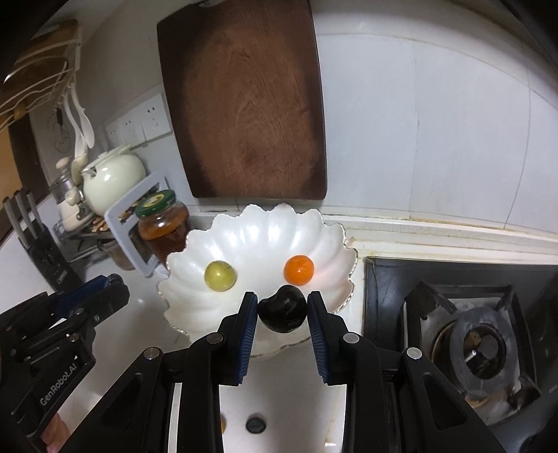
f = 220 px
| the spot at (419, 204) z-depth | 320 mm |
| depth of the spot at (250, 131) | 295 mm |
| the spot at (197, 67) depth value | 237 mm |
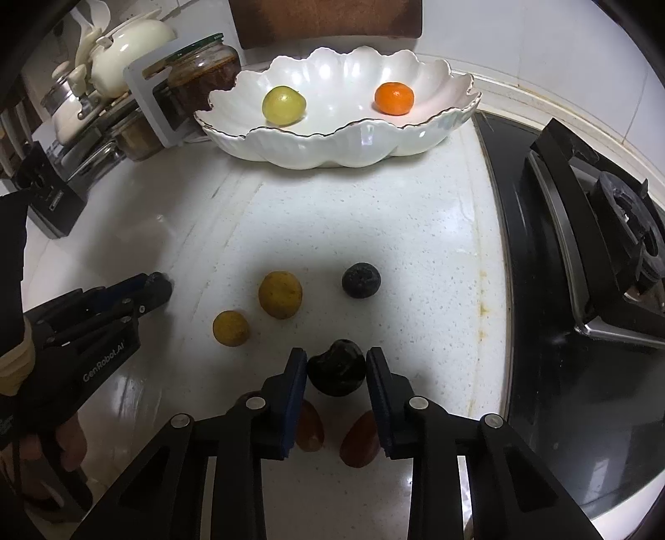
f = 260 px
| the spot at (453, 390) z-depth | 121 mm |
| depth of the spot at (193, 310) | 163 mm |
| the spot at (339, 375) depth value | 112 mm |
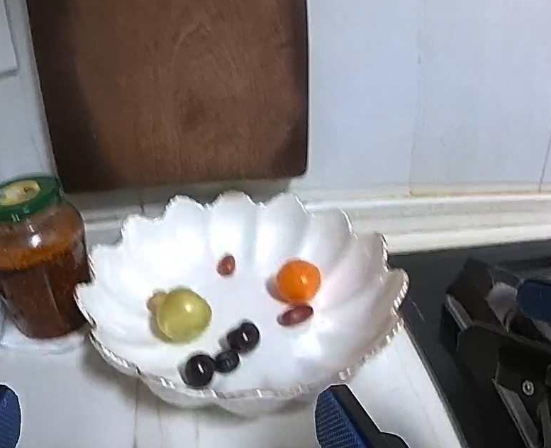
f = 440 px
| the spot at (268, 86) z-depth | 417 mm |
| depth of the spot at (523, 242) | 545 mm |
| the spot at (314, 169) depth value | 510 mm |
